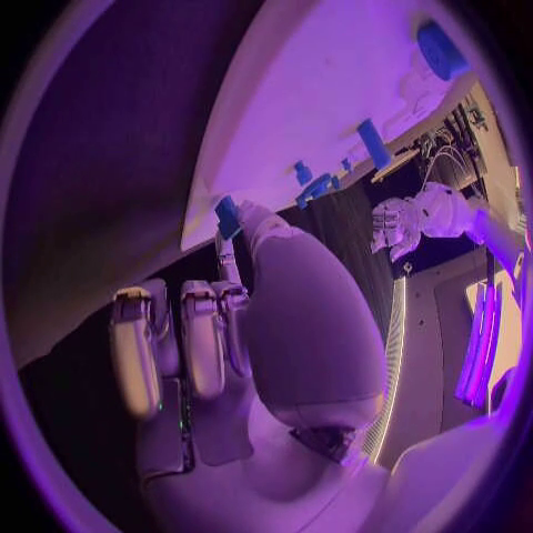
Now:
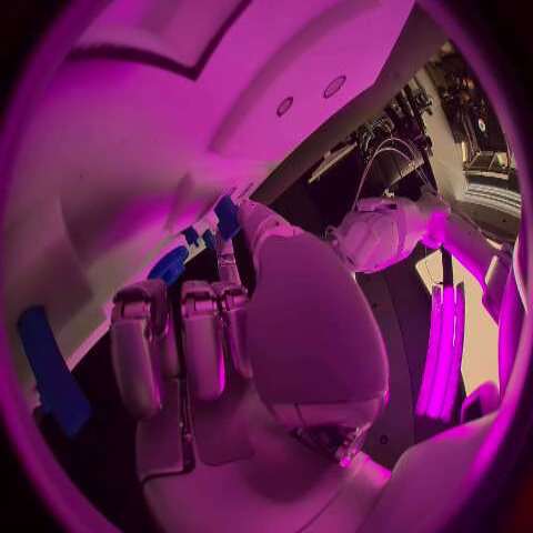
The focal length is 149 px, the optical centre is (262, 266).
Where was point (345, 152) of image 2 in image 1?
[408, 157]
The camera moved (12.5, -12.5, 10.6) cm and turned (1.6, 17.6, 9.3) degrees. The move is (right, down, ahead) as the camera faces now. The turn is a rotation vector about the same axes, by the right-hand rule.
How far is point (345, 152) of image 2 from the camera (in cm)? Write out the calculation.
Match in image 1: (408, 157)
Lens distortion: too large to triangulate
Depth: about 112.6 cm
